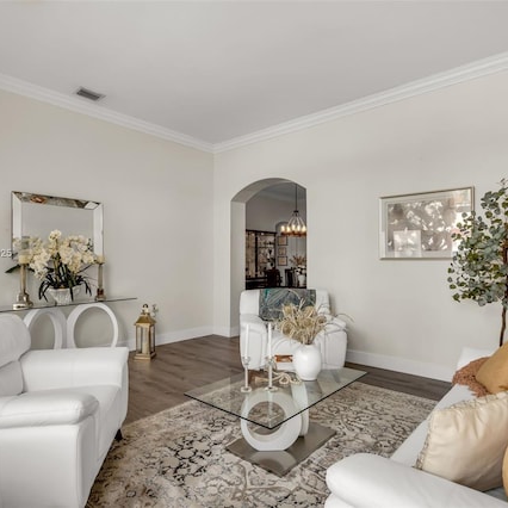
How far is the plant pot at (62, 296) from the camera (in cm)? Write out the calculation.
Opposite edges: (46, 293), (84, 291)
Real span ≈ 38.6 cm
Span in pixels = √((84 − 46)² + (293 − 291)²) = 38 px
Focal length ≈ 370 px
Distance = focal length × real span / span in pixels = 370 × 38.6 / 38 = 375.8 cm
